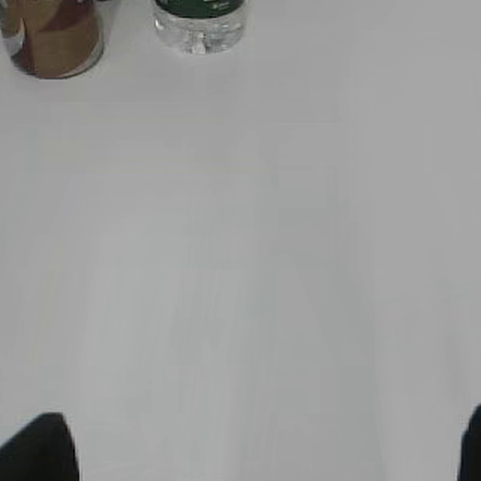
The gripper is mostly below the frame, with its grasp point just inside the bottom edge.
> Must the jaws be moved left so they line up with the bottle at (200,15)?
Yes.
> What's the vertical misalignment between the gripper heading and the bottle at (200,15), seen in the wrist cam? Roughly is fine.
Up 6 cm.
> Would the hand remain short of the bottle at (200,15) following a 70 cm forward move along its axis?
No.
